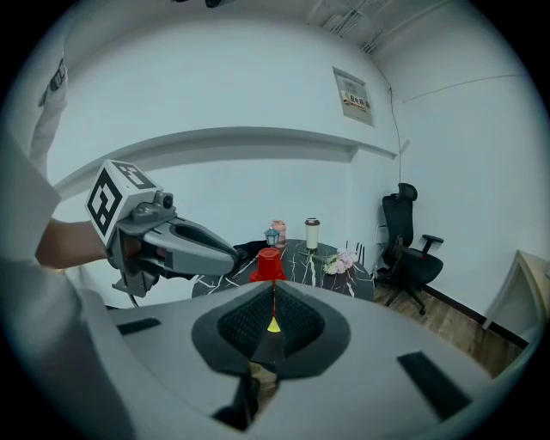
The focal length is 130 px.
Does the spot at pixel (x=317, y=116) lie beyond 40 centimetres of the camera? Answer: yes
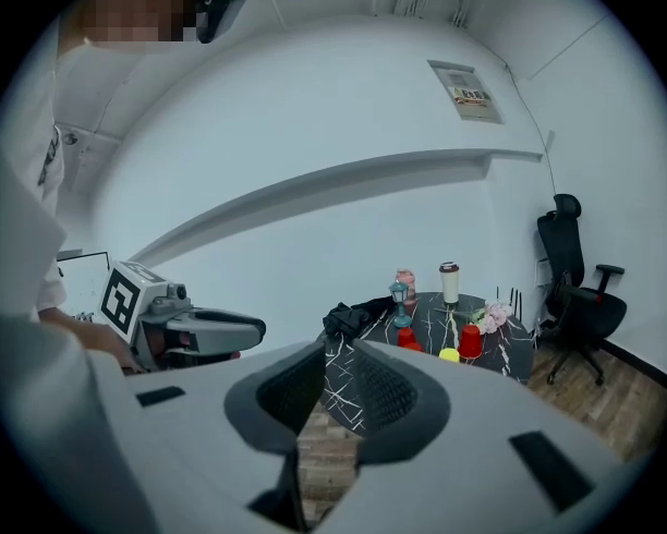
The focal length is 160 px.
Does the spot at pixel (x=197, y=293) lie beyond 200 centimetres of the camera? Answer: no
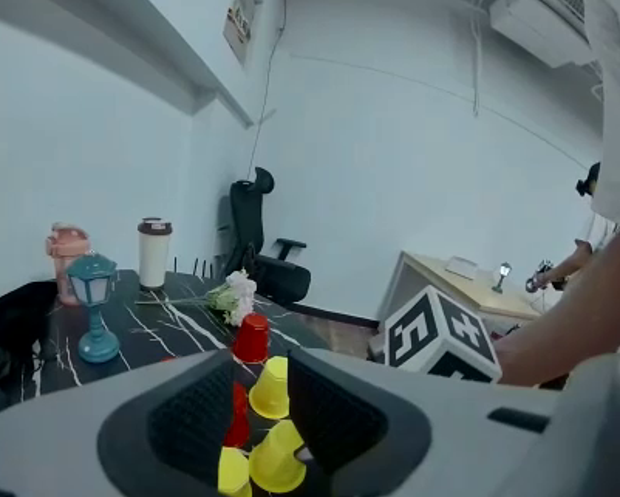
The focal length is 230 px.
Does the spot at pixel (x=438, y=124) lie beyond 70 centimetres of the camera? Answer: yes
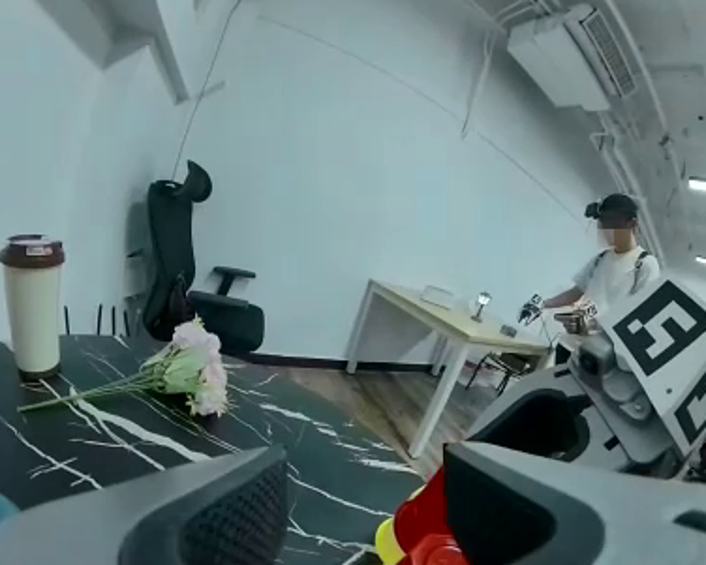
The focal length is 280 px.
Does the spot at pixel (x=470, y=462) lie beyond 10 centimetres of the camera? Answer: no
